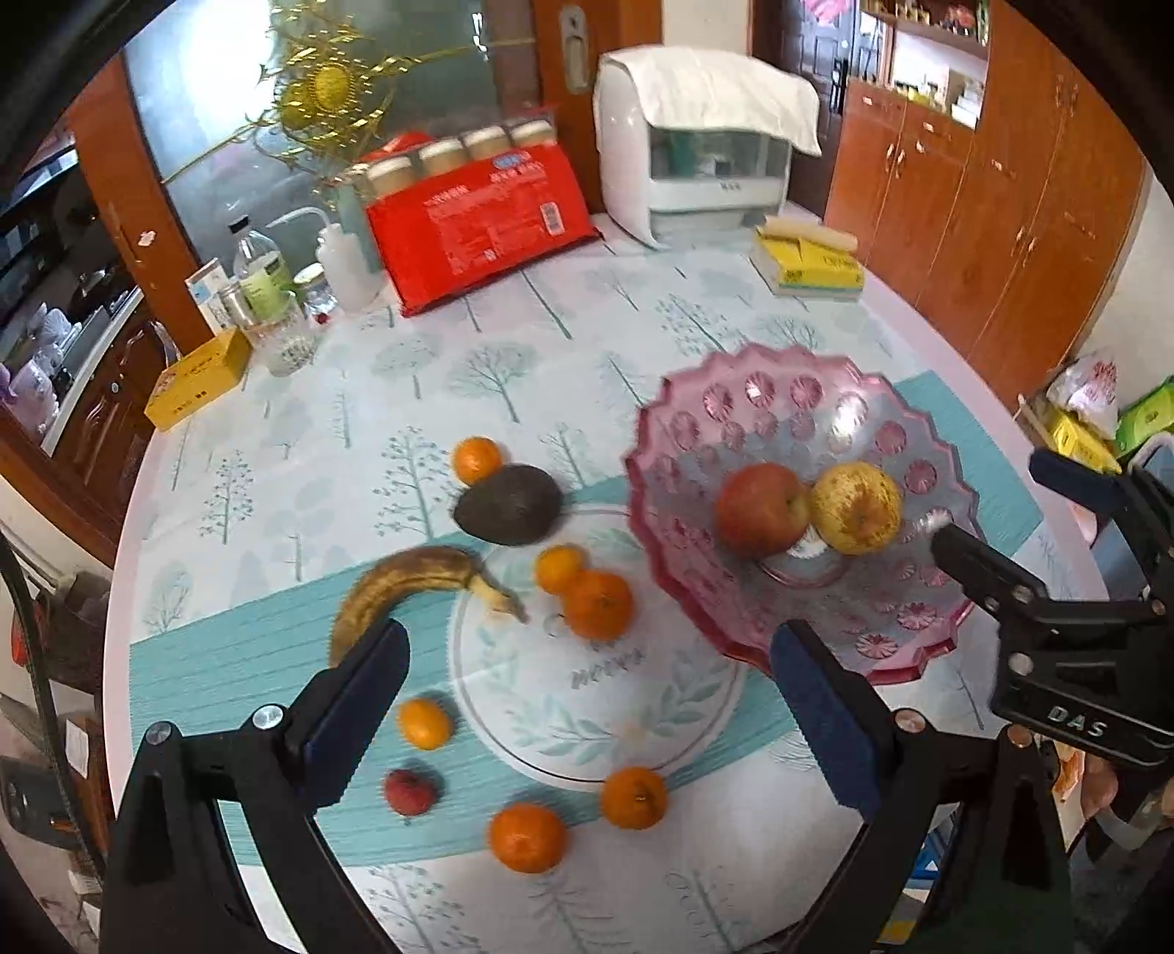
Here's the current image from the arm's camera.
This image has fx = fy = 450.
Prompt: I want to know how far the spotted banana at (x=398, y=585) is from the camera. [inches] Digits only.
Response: 11.4

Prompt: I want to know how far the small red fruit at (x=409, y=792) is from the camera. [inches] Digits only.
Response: 8.4

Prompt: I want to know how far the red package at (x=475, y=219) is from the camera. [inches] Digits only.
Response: 17.9

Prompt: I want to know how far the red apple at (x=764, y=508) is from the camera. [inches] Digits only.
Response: 10.6

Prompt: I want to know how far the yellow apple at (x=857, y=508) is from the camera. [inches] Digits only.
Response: 10.5

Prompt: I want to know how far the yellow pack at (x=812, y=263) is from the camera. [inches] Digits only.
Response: 17.7

